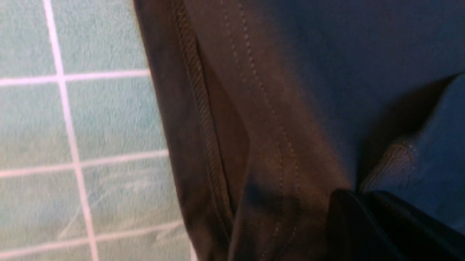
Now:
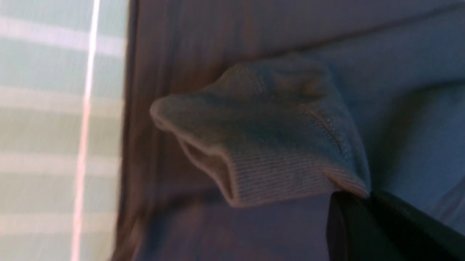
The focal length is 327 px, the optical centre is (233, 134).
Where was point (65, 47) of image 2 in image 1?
out of view
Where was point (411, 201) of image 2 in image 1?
out of view
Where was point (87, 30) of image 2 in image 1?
out of view
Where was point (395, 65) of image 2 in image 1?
out of view
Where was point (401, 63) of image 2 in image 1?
out of view
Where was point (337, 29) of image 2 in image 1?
out of view
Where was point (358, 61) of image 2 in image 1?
out of view
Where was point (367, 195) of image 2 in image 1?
on the gripper
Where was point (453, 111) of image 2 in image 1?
out of view
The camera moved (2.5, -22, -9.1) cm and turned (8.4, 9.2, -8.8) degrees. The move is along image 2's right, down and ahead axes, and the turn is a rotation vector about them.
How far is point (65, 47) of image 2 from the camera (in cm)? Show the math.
Same point in image 1: out of view, so can't triangulate
Depth by eye ≈ 18.1 cm
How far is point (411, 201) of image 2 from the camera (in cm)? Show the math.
Same point in image 1: out of view, so can't triangulate
Depth by eye ≈ 26.8 cm
